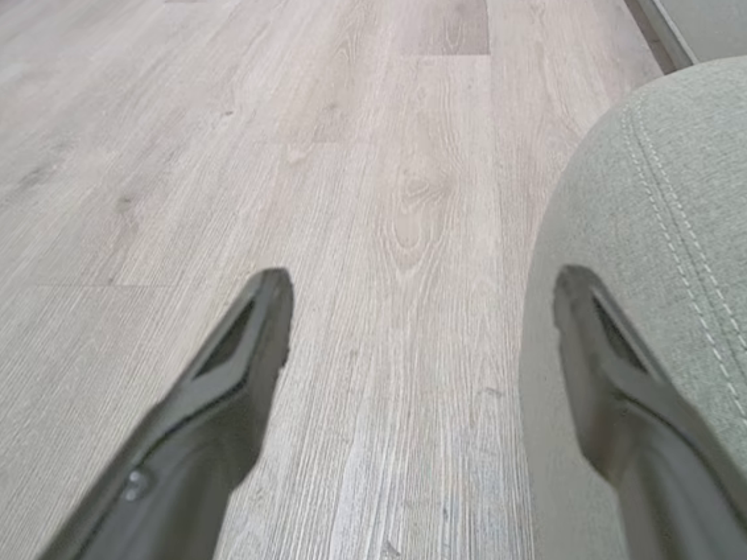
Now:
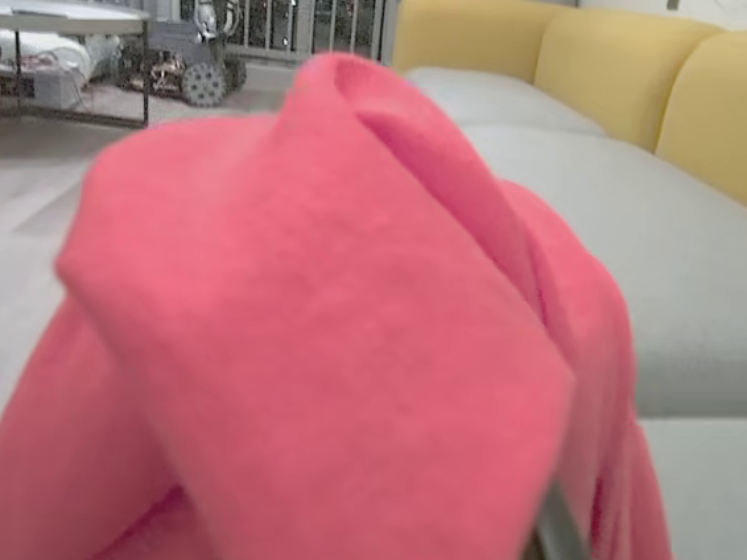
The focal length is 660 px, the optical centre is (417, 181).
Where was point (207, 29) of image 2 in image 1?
out of view
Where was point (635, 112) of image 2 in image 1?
out of view
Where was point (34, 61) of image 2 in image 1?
out of view
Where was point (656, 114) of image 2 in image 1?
out of view
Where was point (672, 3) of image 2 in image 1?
out of view
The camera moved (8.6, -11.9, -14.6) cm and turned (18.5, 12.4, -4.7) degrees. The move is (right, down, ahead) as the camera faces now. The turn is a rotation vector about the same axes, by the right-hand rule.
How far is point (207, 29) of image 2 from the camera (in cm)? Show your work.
Same point in image 1: out of view, so can't triangulate
Depth by eye ≈ 318.9 cm
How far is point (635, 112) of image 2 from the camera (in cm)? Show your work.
Same point in image 1: out of view, so can't triangulate
Depth by eye ≈ 189.8 cm
